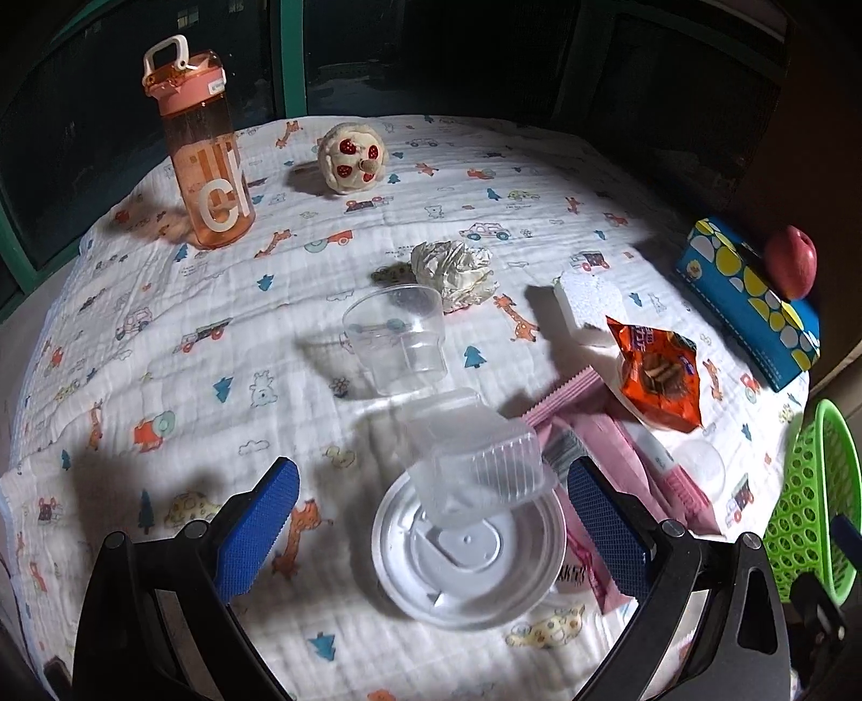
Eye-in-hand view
Would a student be correct in claiming the camera is closer to the pink wrapper than to the crumpled paper ball?
a: yes b: no
-> a: yes
If x-coordinates increased from the right edge toward the left edge, would the pink wrapper have a lower x-coordinate than the white round lid?
a: no b: yes
-> b: yes
Would the crumpled paper ball take up more of the picture if it were relocated to the white round lid's position?
a: no b: yes
-> b: yes
Tapping the pink wrapper on its right edge sends it which way, toward the centre or away from the centre of the image?
a: away from the centre b: toward the centre
-> b: toward the centre
When adding a border on one side to centre the orange snack bag near (x=660, y=378), which side gets the border, right or left?
a: left b: right
-> b: right
If the screen darkens row by row starting at the bottom, which of the pink wrapper or the crumpled paper ball goes dark first?
a: the pink wrapper b: the crumpled paper ball
-> a: the pink wrapper
